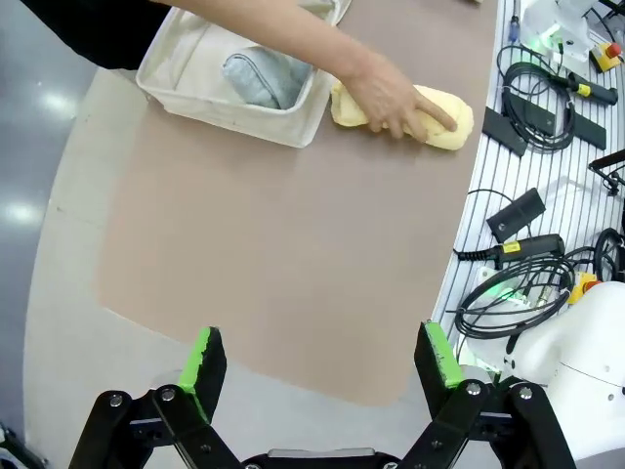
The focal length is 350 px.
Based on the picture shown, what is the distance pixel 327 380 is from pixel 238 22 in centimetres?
54.4

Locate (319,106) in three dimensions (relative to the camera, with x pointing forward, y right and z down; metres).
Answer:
(0.545, 0.014, -0.212)

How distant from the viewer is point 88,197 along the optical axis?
59.53 inches

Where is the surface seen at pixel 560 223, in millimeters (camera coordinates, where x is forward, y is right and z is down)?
(681, 578, -36)

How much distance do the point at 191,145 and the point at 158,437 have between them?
55.9 centimetres

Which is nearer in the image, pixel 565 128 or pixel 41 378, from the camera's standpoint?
pixel 565 128

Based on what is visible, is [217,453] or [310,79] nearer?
[217,453]

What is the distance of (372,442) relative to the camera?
1393 mm

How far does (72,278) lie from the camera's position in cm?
149.6

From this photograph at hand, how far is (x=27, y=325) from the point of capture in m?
1.506

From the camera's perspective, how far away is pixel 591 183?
681mm

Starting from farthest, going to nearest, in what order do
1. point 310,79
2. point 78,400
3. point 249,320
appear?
point 78,400
point 249,320
point 310,79

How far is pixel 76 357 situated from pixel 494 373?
1837 mm

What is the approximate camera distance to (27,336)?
150.3 cm

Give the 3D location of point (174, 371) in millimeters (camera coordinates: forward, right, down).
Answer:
(1397, -599, 582)

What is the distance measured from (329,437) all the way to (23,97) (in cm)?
261.6

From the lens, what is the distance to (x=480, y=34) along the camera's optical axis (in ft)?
1.845

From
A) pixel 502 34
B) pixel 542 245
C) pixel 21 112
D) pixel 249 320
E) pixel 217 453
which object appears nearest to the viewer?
pixel 217 453

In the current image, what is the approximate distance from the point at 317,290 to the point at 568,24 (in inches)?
34.09

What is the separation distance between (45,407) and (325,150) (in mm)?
2154

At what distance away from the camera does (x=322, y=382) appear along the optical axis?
556 mm

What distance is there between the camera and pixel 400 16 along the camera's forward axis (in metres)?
0.568

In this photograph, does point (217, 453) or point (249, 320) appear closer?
point (217, 453)
